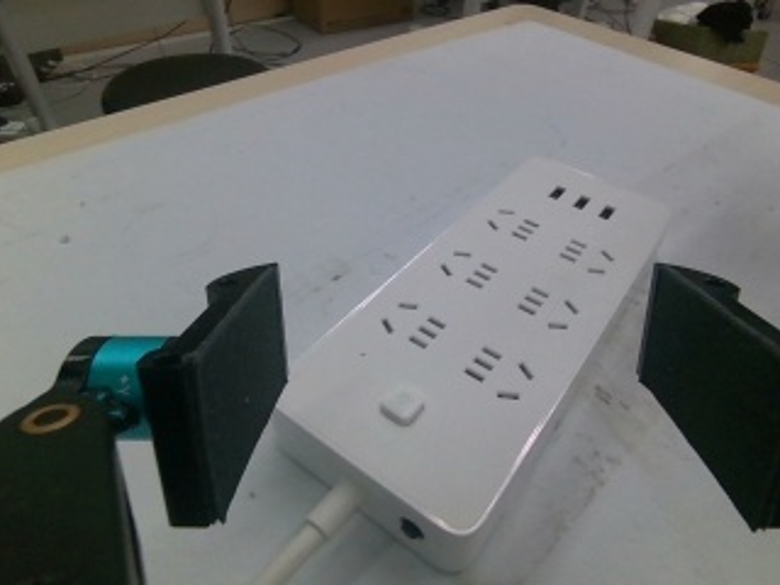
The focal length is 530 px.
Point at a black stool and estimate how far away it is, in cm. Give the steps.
Position in the image: (174, 76)
Edge pixels: (104, 94), (242, 56)
Apparent size = √((242 − 104)² + (94 − 56)²) = 143 px
Actual size ≈ 26.3 cm
Distance = focal length × actual size ÷ apparent size = 530 × 26.3 ÷ 143 = 97.5 cm
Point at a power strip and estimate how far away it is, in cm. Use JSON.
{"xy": [422, 405], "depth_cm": 18.0}
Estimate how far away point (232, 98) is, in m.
0.417
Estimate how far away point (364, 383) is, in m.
0.187
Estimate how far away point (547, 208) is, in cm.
27.1
